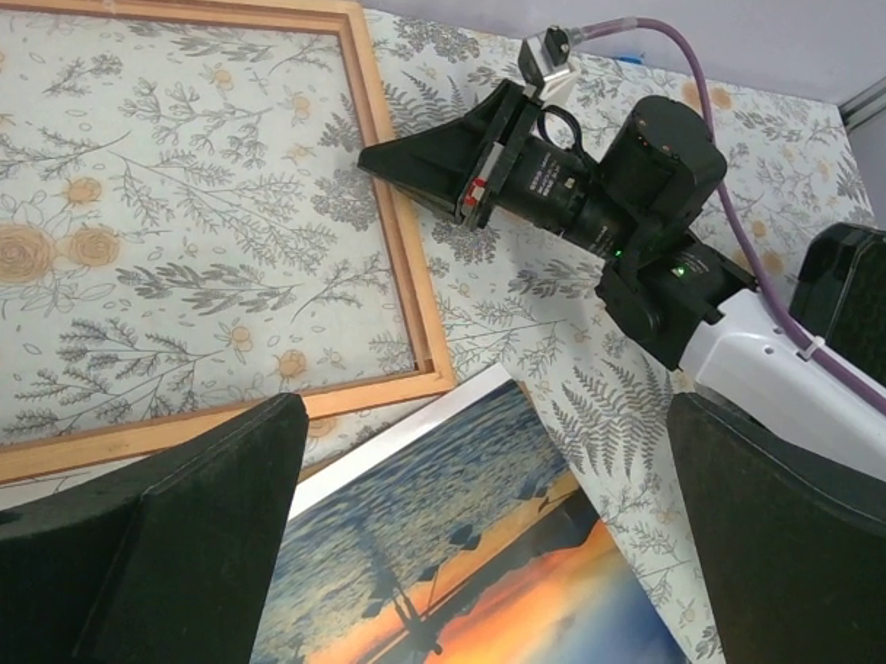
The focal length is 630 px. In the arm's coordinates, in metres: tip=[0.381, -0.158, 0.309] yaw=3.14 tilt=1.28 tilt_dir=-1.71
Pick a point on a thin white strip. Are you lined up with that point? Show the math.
Thin white strip: pixel (447, 407)
Where the gripper would land if it went straight down: (300, 502)
Offset right in the image ≈ 0.095 m
Offset up in the image ≈ 0.070 m
Image right, in the arm's axes = (cos(yaw), sin(yaw)) = (cos(3.14), sin(3.14)) = (-1.000, 0.002)
Image up, in the arm's axes = (-sin(yaw), cos(yaw)) = (-0.002, -1.000)
Move = offset right × image right + offset up × image up = 0.095 × (-1.000, 0.002) + 0.070 × (-0.002, -1.000) = (-0.095, -0.070) m
New position = tip + move = (0.381, -0.158) + (-0.095, -0.070) = (0.286, -0.228) m
Length of the move = √((-0.095)² + (-0.070)²) = 0.118 m
Lined up (within 0.02 m)? 0.118 ≥ 0.02, so no
